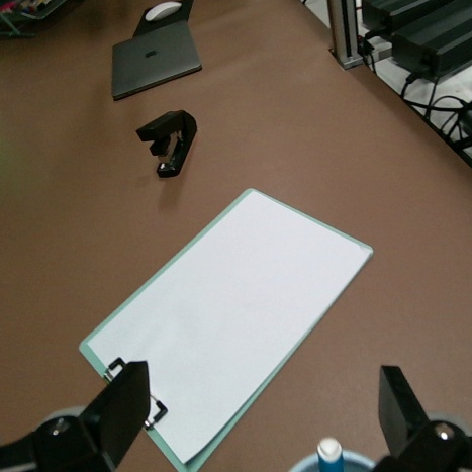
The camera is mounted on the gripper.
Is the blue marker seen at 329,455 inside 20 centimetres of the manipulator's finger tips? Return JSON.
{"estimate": true}
